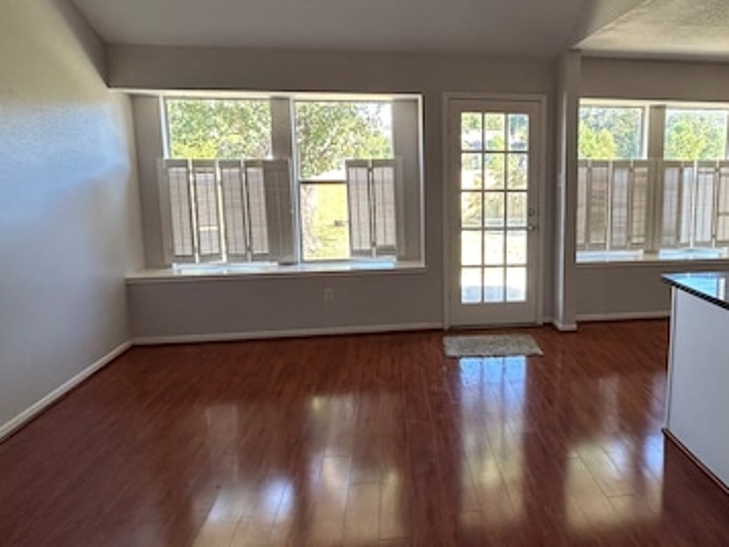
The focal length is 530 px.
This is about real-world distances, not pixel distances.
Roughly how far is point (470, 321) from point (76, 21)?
11.8 feet

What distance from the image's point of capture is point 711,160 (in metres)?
4.40

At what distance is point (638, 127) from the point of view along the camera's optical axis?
174 inches

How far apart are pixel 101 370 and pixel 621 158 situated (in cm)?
455

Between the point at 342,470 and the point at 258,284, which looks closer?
the point at 342,470

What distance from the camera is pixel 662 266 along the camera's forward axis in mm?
4383

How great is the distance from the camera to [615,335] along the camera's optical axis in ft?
13.6

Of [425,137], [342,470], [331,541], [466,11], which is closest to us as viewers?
[331,541]

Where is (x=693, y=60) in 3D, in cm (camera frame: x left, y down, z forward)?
(-288, -188, 399)

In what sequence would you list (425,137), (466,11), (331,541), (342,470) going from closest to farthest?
(331,541), (342,470), (466,11), (425,137)

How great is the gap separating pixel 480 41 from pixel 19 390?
148 inches

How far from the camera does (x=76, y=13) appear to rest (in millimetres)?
3895

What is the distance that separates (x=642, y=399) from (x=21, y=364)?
11.9 feet

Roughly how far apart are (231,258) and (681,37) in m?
4.01

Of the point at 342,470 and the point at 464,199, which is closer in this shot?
the point at 342,470

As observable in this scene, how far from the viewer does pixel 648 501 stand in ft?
7.02

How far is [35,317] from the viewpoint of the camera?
360cm

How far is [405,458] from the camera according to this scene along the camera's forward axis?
2690 mm

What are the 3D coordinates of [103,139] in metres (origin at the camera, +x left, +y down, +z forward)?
(1.81, -0.99, 4.24)

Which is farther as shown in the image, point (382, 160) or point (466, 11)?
point (382, 160)

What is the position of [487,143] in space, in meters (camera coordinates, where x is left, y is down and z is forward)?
(-1.07, -1.11, 4.30)

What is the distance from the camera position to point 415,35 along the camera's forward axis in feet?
12.9

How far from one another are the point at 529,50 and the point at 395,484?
3384 millimetres
